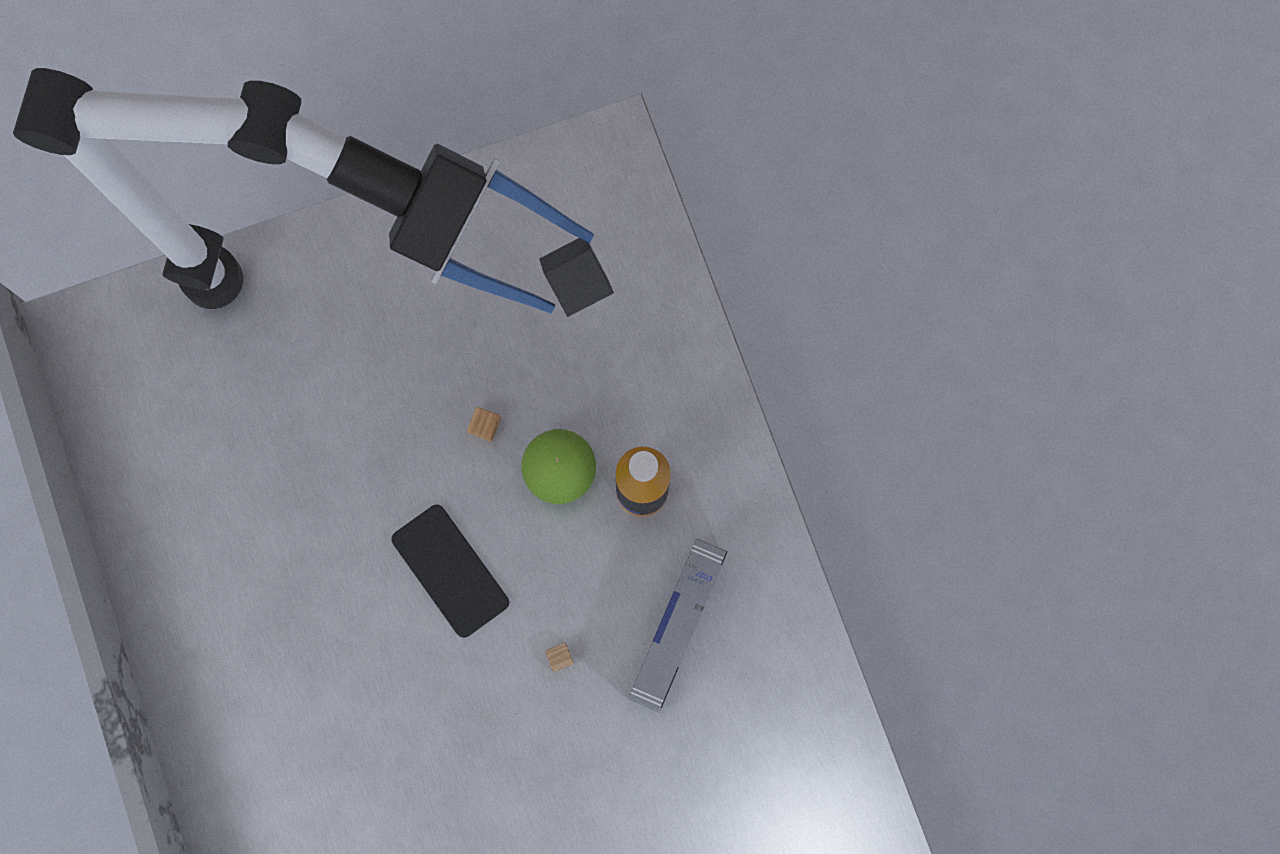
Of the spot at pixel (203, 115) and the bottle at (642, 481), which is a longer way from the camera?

bottle at (642, 481)

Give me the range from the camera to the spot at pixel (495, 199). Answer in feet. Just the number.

6.7

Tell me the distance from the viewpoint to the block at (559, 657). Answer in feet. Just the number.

6.3

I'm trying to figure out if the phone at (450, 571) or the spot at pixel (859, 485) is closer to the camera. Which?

phone at (450, 571)

